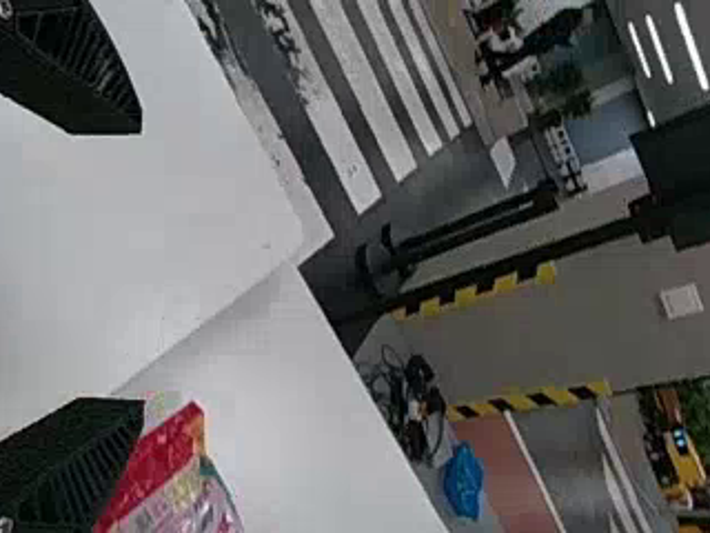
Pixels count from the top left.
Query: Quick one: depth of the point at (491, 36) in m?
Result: 8.4 metres
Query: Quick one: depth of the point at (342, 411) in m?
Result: 0.6 metres
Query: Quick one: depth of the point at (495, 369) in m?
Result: 2.4 metres
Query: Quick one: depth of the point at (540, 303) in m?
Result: 2.2 metres
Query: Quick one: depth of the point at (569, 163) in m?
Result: 14.2 metres
